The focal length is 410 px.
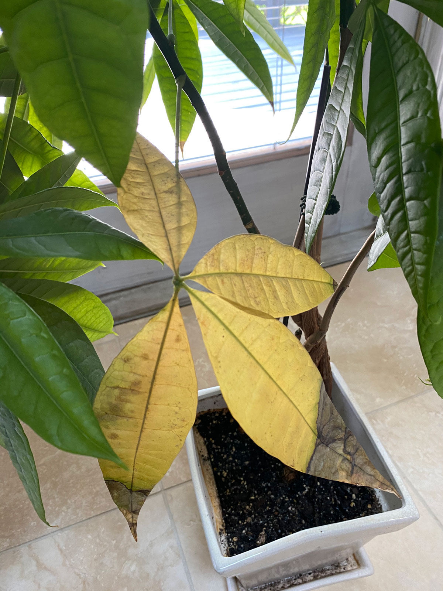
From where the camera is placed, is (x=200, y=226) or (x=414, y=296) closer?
(x=414, y=296)

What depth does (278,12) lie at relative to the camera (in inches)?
34.9

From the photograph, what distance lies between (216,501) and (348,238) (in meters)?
0.94

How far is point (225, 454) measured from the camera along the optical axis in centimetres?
65

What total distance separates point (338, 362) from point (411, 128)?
0.87 metres

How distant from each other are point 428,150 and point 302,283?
104 mm

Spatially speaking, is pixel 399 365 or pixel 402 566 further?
pixel 399 365

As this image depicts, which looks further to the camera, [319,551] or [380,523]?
[319,551]

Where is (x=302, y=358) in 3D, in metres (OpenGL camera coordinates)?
(0.05, -0.04, -0.25)

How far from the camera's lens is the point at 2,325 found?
220mm

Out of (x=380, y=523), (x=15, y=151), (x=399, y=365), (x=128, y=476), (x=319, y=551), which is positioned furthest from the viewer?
(x=399, y=365)

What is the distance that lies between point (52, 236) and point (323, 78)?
0.30 m

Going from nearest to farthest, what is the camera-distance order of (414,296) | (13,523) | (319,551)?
(414,296) → (319,551) → (13,523)

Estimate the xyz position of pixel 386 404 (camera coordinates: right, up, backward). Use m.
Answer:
(0.38, -0.25, -0.93)

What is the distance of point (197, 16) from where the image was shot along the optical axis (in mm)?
361

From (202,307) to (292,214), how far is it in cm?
106

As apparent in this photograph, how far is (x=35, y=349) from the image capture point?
8.4 inches

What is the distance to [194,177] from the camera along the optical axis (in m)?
1.08

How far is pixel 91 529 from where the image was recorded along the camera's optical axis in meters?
0.78

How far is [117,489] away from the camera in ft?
0.87

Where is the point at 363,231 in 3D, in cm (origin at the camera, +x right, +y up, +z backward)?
(46, 21, -133)

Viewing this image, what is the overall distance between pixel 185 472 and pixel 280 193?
2.58ft

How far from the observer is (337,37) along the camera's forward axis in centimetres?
37
